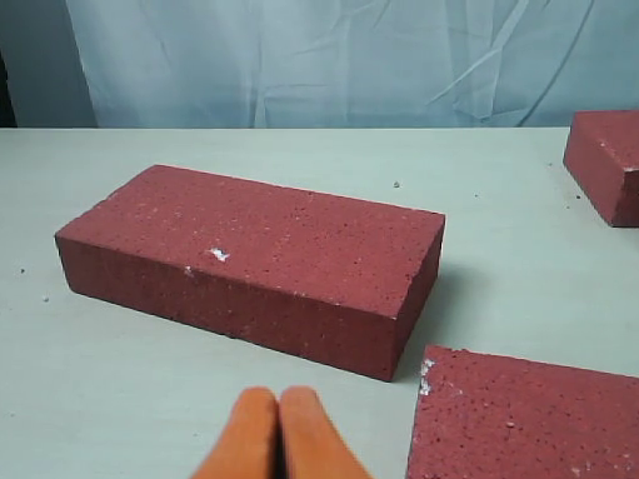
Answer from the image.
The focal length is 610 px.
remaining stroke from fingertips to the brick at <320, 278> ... 23.7 cm
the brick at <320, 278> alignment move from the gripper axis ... 2.7 cm right, 5.9 cm down
